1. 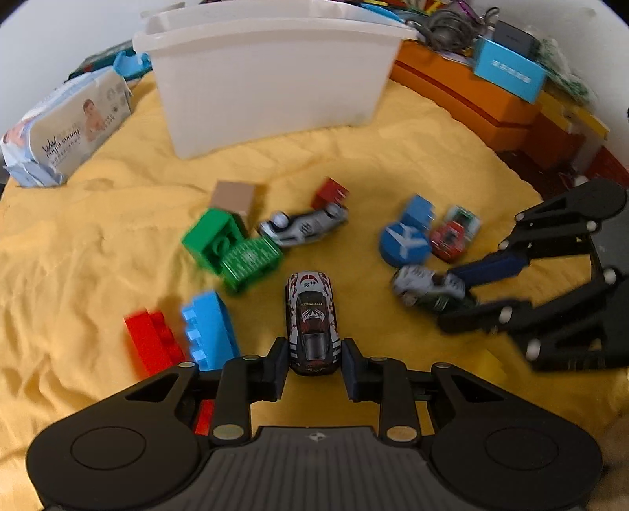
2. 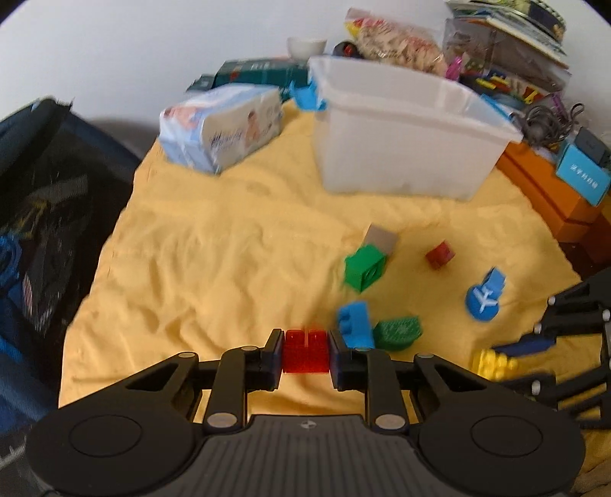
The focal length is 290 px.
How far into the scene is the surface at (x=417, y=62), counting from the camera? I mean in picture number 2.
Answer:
0.483 m.
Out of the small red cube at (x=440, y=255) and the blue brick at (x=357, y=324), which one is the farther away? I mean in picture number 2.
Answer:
The small red cube.
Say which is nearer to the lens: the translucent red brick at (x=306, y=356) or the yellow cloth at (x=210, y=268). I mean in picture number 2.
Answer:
The translucent red brick.
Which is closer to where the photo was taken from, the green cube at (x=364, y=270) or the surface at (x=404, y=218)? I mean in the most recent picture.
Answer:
The green cube at (x=364, y=270).
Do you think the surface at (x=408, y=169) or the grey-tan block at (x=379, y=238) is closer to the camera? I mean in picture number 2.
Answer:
The grey-tan block at (x=379, y=238).
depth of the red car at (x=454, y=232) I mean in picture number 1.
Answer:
0.208 m.
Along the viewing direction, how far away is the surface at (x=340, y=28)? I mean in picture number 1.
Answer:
0.179 m.
